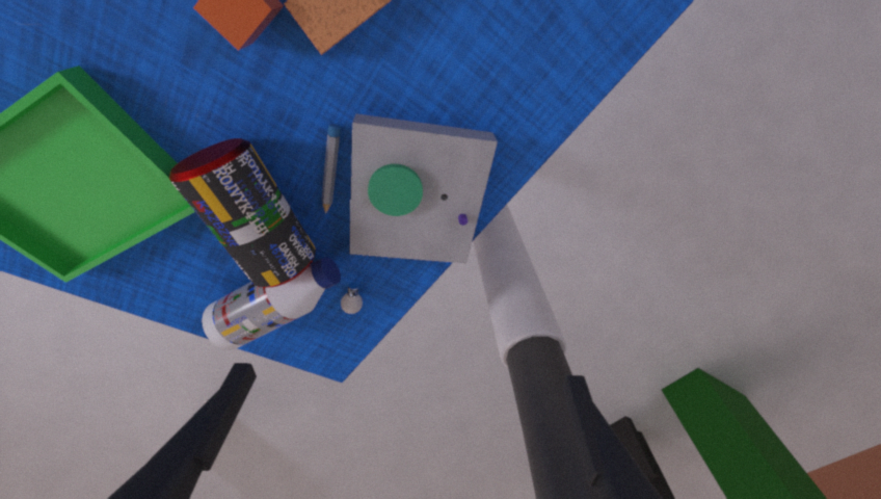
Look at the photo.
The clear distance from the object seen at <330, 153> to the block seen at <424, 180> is 12 millimeters.
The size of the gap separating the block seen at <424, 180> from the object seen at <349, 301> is 53 millimeters.
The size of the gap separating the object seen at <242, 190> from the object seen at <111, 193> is 12 millimeters.
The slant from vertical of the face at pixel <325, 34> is 90 deg.
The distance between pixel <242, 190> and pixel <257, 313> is 140 millimeters.
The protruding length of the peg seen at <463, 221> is 8 millimeters.
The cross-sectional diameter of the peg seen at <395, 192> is 49 millimeters.
